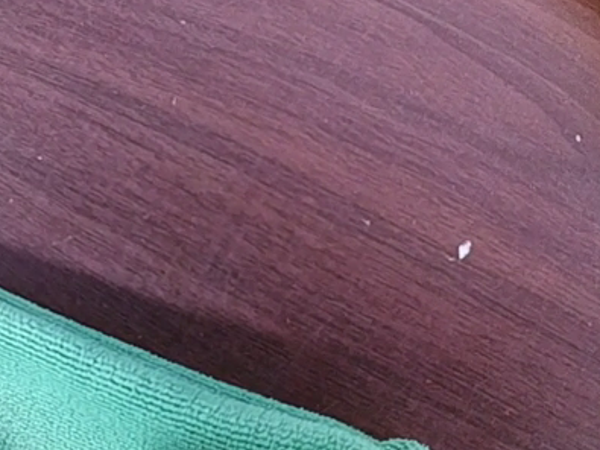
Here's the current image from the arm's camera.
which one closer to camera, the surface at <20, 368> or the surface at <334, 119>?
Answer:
The nearer one is the surface at <20, 368>.
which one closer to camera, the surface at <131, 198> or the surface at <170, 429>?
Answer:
The nearer one is the surface at <170, 429>.
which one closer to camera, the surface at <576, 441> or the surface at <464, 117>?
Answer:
The nearer one is the surface at <576, 441>.
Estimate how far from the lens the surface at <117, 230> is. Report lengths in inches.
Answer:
About 5.3in.
